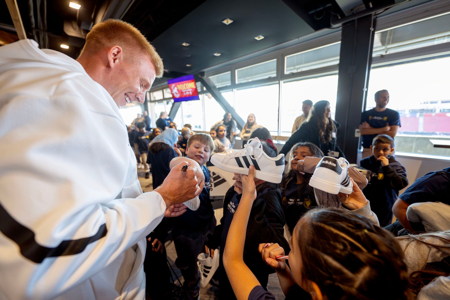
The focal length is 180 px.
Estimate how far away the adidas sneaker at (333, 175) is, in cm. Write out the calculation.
Opposite edges: (308, 183), (351, 183)
Physical span across the line of sight ≈ 23.8 cm
Span in pixels = 351 − 308 = 43 px
Distance from the camera = focal length × physical span ÷ span in pixels = 180 × 23.8 ÷ 43 = 99.6 cm
